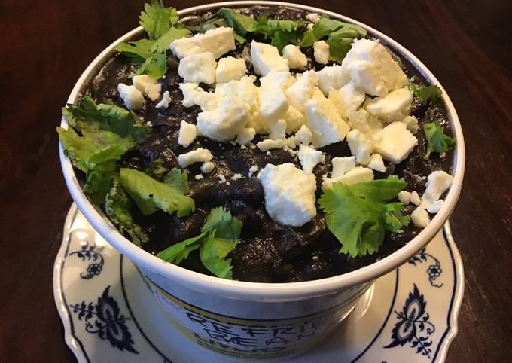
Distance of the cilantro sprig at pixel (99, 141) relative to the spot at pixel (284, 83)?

5.7 cm

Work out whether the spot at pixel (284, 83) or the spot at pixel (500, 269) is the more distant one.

the spot at pixel (500, 269)

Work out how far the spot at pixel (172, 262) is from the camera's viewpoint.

19.8 cm

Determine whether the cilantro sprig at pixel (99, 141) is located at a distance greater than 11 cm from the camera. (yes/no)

yes

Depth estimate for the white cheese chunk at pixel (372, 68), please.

22.6 cm

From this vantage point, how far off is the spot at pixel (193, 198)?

20.7 cm

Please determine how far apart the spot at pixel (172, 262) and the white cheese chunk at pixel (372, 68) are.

8.2 cm

